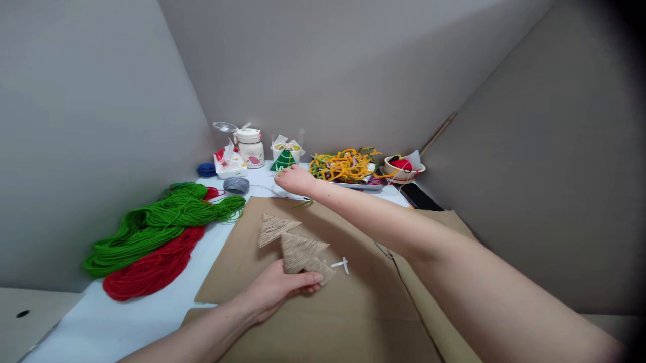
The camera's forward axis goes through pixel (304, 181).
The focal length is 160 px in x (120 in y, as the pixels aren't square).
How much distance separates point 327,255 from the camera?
32.9 centimetres

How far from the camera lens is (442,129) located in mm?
521

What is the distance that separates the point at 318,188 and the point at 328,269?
0.181 metres

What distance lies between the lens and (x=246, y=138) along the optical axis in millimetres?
503

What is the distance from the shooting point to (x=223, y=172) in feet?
1.669

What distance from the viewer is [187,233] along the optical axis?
0.319 metres

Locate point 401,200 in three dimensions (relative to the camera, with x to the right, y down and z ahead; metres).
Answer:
(0.317, 0.081, 0.513)

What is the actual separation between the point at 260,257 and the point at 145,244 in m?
0.198

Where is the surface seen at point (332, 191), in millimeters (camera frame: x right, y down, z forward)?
(54, 24, 291)

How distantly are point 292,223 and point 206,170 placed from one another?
0.379 meters

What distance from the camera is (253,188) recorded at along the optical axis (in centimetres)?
50.2

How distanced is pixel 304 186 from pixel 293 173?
0.215 feet

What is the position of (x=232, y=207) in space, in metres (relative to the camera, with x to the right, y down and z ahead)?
(-0.185, 0.087, 0.407)

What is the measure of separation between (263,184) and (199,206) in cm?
20.7

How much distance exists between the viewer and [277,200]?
45.2cm

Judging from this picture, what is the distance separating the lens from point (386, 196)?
528 mm

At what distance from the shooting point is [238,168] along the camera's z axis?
0.519 meters

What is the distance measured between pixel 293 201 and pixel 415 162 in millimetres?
468
